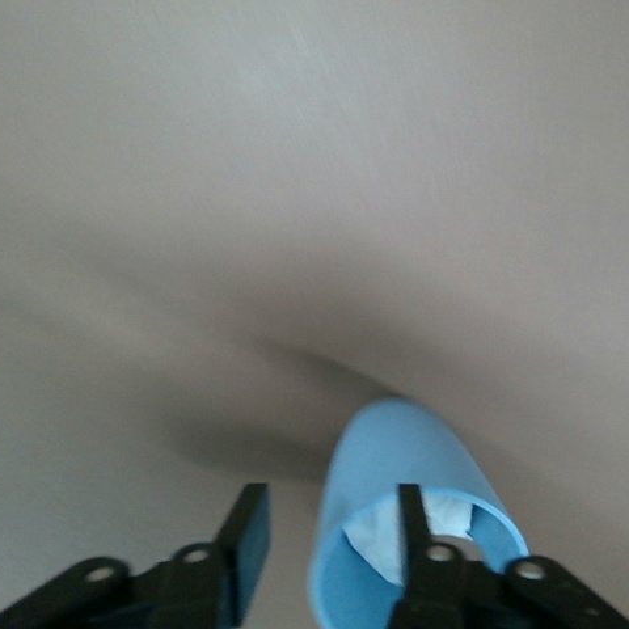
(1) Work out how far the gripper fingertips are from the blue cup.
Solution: 5.5 cm
